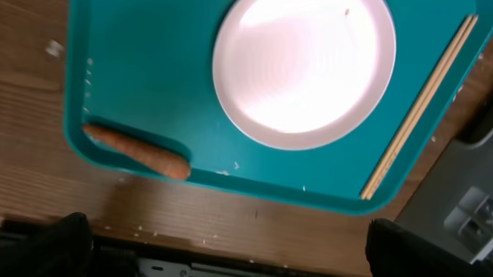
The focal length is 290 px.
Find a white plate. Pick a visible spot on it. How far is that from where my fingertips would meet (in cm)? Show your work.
Where the fingertips would meet: pixel (227, 229), depth ≈ 9.5 cm
White plate: pixel (305, 51), depth ≈ 30.5 cm
Forward = object depth − fingertip depth = 30.5 − 9.5 = 21.0 cm
Right of the fingertips ≈ 8.0 cm
Down from the fingertips ≈ -11.3 cm
Straight-line distance = √(forward² + right² + down²) = √(21.0² + 8.0² + (-11.3)²) = 25.2 cm
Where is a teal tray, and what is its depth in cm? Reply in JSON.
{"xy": [149, 10], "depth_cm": 28.1}
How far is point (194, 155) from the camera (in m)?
0.35
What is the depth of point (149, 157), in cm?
32.1
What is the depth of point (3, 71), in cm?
29.8
